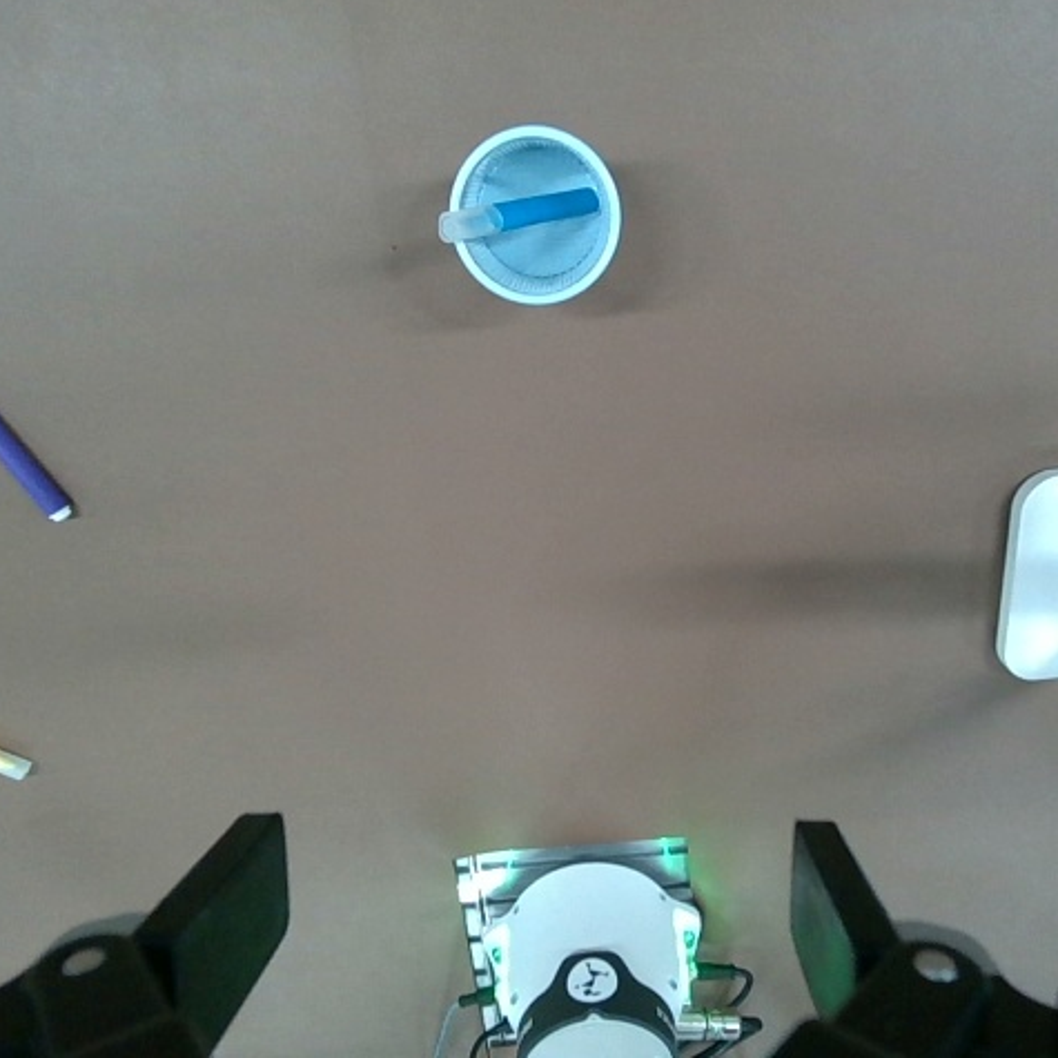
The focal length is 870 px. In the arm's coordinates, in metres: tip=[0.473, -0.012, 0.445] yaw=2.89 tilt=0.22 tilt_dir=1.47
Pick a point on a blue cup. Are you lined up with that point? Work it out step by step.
Blue cup: at (537, 214)
Where the gripper would land: (557, 399)
Error right in the image ≈ -0.008 m
Error up in the image ≈ 0.118 m
Image right, in the arm's axes = (cos(yaw), sin(yaw)) = (cos(2.89), sin(2.89)) = (-0.969, 0.249)
Image up, in the arm's axes = (-sin(yaw), cos(yaw)) = (-0.249, -0.969)
Move = error right × image right + error up × image up = -0.008 × (-0.969, 0.249) + 0.118 × (-0.249, -0.969) = (-0.022, -0.116) m
Target = tip + move = (0.473, -0.012) + (-0.022, -0.116) = (0.451, -0.128) m
Distance to move = √((-0.022)² + (-0.116)²) = 0.118 m
Lined up (within 0.02 m)? 0.118 ≥ 0.02, so no
